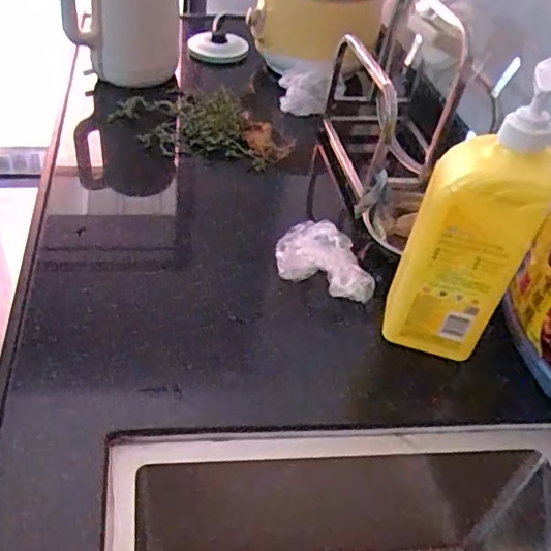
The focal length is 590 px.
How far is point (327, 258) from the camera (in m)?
0.62
